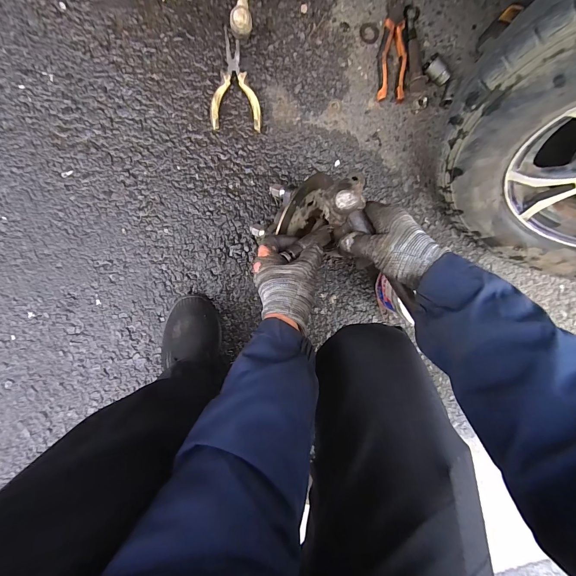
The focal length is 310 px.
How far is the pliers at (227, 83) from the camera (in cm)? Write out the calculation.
Edges: (225, 27), (260, 132)
Real span across the line of sight: about 18.5 cm
Span in the image = sqrt((260 - 225)^2 + (132 - 27)^2) = 111 px
Distance from the camera = focal length * real span / span in the image = 310 * 18.5 / 111 = 51.7 cm
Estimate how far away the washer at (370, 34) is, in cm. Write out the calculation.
Edges: (369, 22), (369, 44)
Real span across the line of sight: about 4.0 cm
Span in the image = 44 - 22 = 22 px
Distance from the camera = focal length * real span / span in the image = 310 * 4.0 / 22 = 56.4 cm
